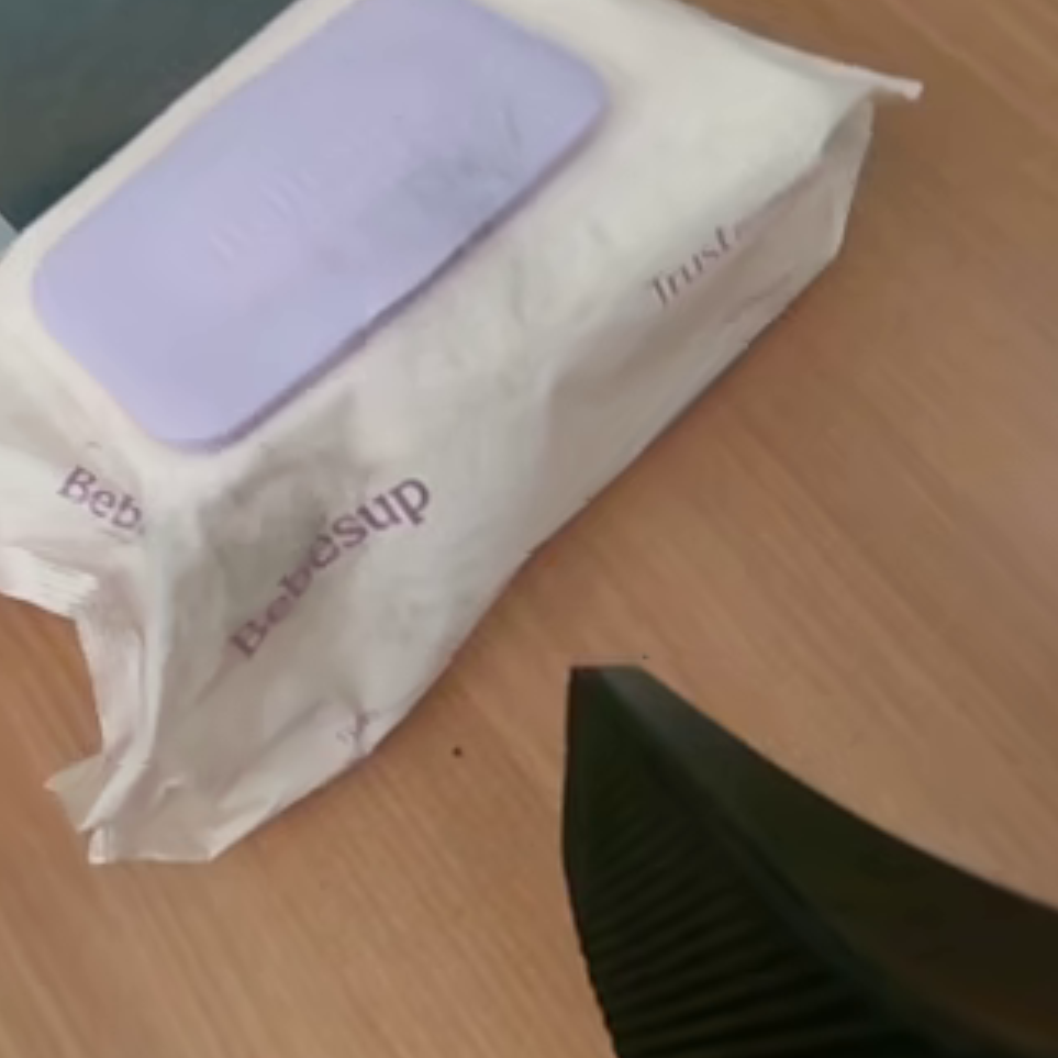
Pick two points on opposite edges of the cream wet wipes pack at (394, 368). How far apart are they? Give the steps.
Real span ~ 12.1 cm
Endpoints: (144, 133), (562, 525)
Apparent span = sqrt((562 - 144)**2 + (525 - 133)**2) = 573 px
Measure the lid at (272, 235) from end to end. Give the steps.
Real span ~ 11.0 cm
Endpoints: (99, 384), (520, 24)
Apparent span = sqrt((520 - 99)**2 + (384 - 24)**2) = 554 px
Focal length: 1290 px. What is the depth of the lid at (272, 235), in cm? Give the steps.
Depth = focal length * real span / apparent span = 1290 * 11.0 / 554 = 25.6 cm
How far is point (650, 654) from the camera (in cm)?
27.2
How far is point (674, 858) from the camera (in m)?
0.090
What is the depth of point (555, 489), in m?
0.256
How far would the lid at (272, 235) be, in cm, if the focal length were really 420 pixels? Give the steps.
Depth = focal length * real span / apparent span = 420 * 11.0 / 554 = 8.3 cm
